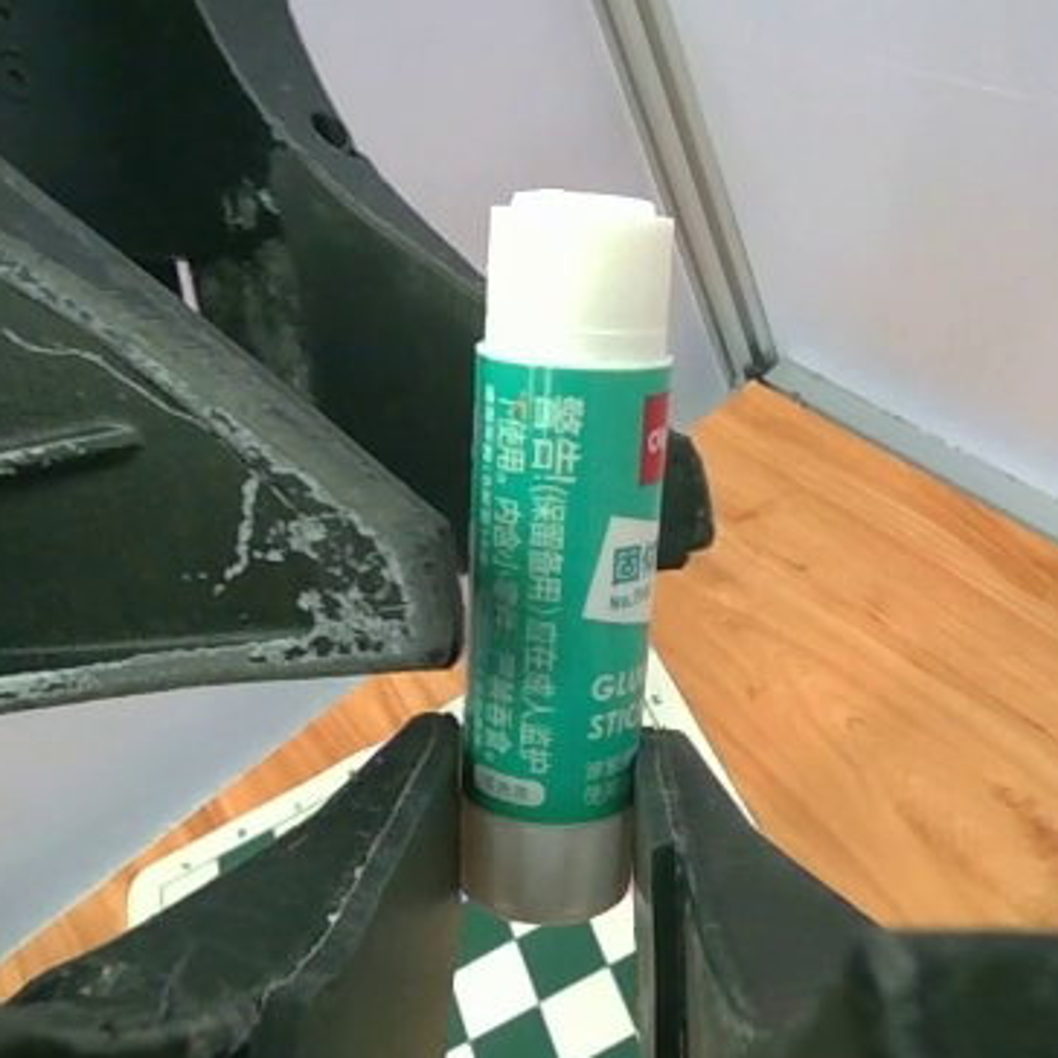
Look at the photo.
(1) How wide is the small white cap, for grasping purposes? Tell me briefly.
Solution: 17 mm, roughly.
